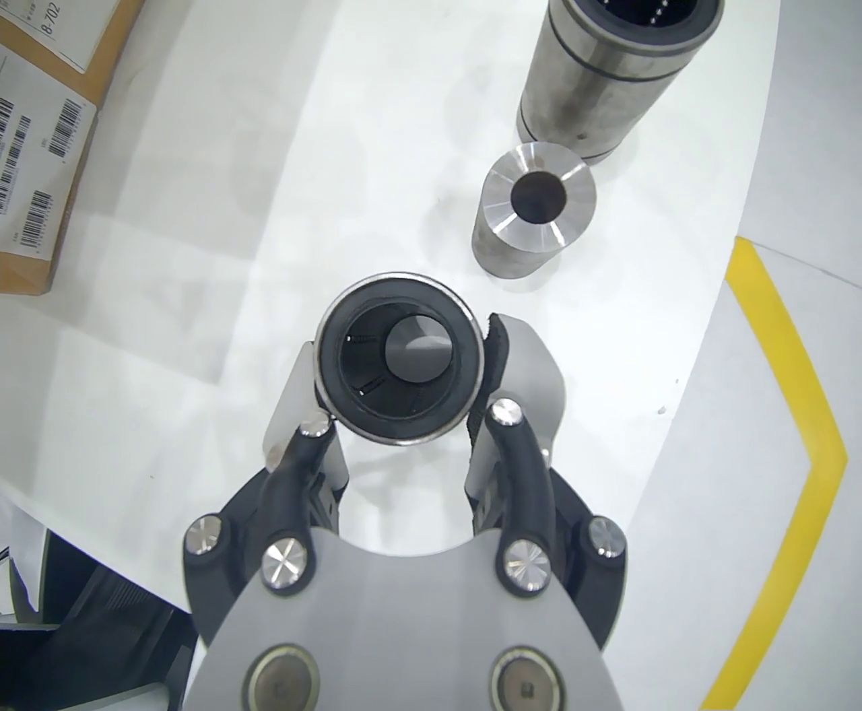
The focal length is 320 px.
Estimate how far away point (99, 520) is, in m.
0.185
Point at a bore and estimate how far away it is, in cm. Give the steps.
Pixel: (533, 209)
Edges: (510, 197), (566, 197)
Apparent size = 566 - 510 = 56 px
True size ≈ 1.9 cm
Distance = focal length * true size / apparent size = 320 * 1.9 / 56 = 10.9 cm
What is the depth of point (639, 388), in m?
0.148
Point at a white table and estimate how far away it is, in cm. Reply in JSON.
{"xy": [202, 284], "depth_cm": 17.6}
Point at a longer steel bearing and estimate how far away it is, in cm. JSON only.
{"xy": [616, 69], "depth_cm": 9.0}
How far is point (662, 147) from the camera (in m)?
0.143
